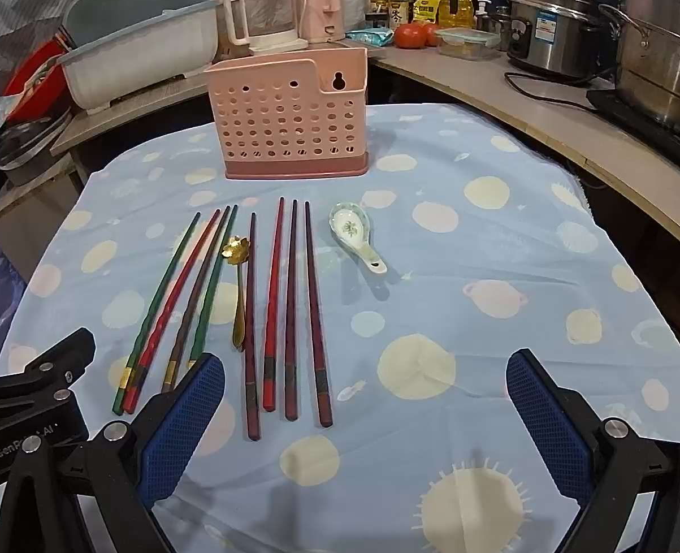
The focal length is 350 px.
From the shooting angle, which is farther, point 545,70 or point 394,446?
point 545,70

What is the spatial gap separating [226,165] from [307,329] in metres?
0.279

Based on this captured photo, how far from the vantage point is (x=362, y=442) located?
196 millimetres

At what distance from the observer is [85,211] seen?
0.412 metres

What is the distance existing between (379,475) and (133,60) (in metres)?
0.863

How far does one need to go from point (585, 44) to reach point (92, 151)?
3.851 feet

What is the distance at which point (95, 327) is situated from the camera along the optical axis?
0.886ft

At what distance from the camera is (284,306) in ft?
0.911

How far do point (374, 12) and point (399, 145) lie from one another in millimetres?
869

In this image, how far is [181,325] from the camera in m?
0.265

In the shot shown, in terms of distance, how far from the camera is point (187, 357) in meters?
0.247

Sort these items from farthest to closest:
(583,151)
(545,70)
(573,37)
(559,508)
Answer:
(545,70) > (573,37) > (583,151) > (559,508)

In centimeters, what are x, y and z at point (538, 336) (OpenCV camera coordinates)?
(15.0, 4.8, 23.4)

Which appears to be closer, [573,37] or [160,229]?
[160,229]

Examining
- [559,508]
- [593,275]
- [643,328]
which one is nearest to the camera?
[559,508]

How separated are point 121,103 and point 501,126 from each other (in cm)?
82.2

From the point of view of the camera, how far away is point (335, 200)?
1.227 ft

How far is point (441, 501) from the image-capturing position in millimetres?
165

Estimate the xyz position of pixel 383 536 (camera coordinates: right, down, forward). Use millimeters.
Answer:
(21, 145, 154)

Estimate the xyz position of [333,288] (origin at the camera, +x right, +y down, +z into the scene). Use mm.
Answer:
(-6, 10, 286)

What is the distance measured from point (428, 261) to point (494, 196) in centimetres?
13.4

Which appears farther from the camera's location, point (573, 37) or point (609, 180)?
point (573, 37)

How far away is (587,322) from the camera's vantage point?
236 mm
